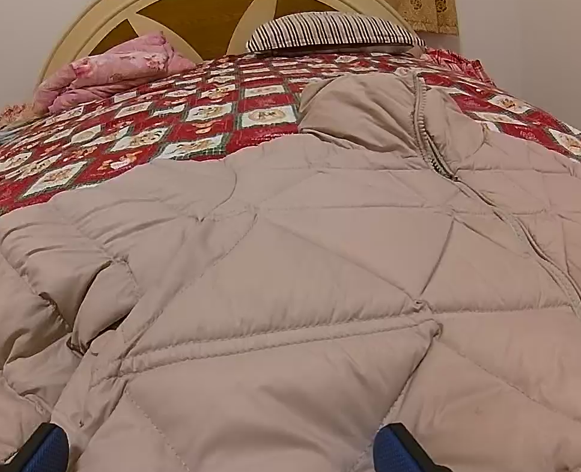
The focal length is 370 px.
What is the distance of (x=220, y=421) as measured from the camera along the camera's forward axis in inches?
3.49

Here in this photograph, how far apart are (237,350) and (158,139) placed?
41.3 centimetres

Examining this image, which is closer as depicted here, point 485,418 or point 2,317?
point 485,418

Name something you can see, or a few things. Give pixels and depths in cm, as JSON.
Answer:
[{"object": "beige quilted jacket", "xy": [276, 325], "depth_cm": 12.1}, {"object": "striped pillow", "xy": [329, 27], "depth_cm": 111.7}, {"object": "folded pink blanket", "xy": [119, 69], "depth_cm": 103.4}, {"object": "red patchwork bedspread", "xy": [119, 145], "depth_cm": 46.7}]

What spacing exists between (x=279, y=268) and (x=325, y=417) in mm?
65

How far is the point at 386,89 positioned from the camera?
299 millimetres

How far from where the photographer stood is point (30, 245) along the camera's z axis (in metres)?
0.159

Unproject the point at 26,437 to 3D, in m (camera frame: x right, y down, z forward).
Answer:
(-0.102, 0.075, 0.100)

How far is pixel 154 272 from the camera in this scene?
0.479 ft

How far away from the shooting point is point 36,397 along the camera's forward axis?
115 millimetres

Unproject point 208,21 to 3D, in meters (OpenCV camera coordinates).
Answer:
(-0.282, -0.926, 1.344)

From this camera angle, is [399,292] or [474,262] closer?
[399,292]

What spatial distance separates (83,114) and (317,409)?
3.206 ft

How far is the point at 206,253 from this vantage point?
156mm

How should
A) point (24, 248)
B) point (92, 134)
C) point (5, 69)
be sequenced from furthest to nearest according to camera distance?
point (5, 69), point (92, 134), point (24, 248)

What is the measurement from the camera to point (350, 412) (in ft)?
0.322

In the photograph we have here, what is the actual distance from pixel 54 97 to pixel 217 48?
0.690 m

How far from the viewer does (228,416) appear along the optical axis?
0.090m
